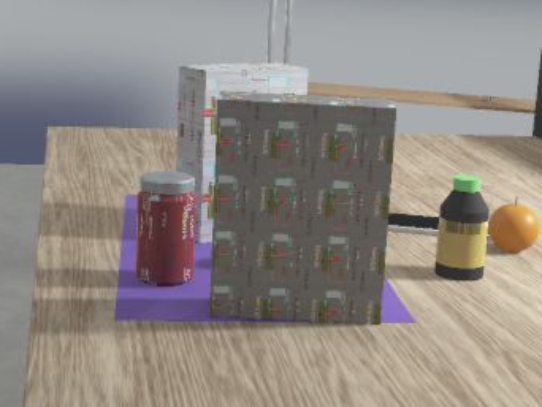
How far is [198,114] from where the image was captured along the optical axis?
133.1cm

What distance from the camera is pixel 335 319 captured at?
109.8 centimetres

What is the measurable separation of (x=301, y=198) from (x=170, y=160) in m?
0.803

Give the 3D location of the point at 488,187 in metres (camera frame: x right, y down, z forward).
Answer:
(0.341, -0.025, 1.762)

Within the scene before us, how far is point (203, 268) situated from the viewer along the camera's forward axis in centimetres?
125.8

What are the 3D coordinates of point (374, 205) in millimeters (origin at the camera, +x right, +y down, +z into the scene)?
(99, 2, 1072)

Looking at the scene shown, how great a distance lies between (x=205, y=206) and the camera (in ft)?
4.426

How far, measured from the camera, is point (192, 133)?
4.420 feet

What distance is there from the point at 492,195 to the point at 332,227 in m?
0.689

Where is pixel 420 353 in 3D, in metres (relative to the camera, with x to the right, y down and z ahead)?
(0.137, 0.137, 1.026)

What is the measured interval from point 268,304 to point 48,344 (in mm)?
216

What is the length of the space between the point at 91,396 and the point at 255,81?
0.558 metres

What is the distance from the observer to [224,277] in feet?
3.570

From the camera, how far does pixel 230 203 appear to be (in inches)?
42.18

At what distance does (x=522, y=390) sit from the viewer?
952 mm

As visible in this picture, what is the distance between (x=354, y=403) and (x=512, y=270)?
46.4 cm

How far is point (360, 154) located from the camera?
1.061 m
